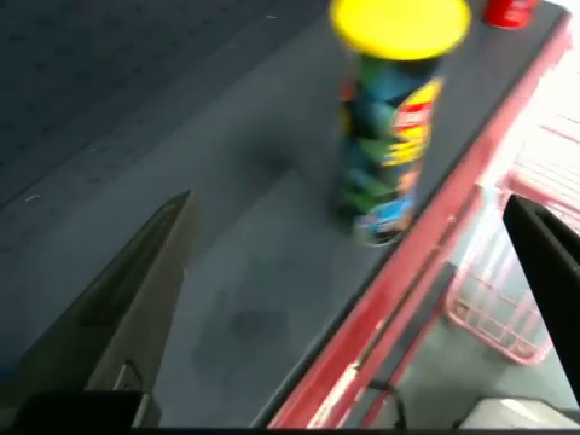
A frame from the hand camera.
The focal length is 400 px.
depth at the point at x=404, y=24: 7.5 in
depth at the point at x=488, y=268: 47.3 in
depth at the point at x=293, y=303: 13.1 in
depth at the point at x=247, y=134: 17.8 in
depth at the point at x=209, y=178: 16.6 in
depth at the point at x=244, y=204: 15.6 in
